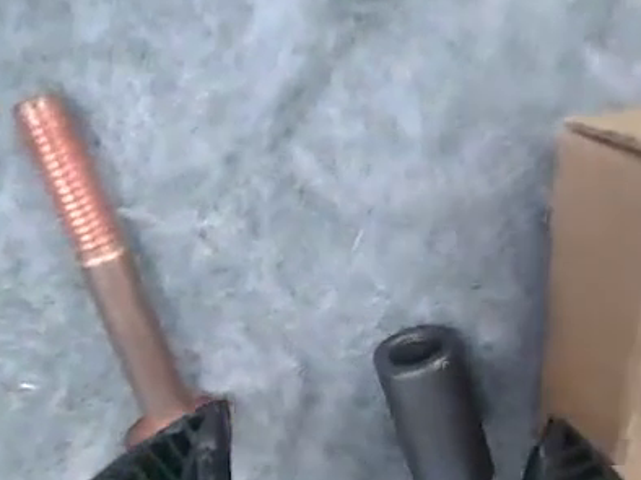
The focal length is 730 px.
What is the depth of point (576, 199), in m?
0.138
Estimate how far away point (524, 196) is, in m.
0.156
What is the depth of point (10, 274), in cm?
14.8
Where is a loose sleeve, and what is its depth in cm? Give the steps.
Location: (435, 417)
Edge pixels: (393, 427), (480, 400)
Span in pixels = sqrt((480 - 393)^2 + (427 - 400)^2) = 91 px
Real span ≈ 2.0 cm
Depth = focal length * real span / span in pixels = 730 * 2.0 / 91 = 16.0 cm
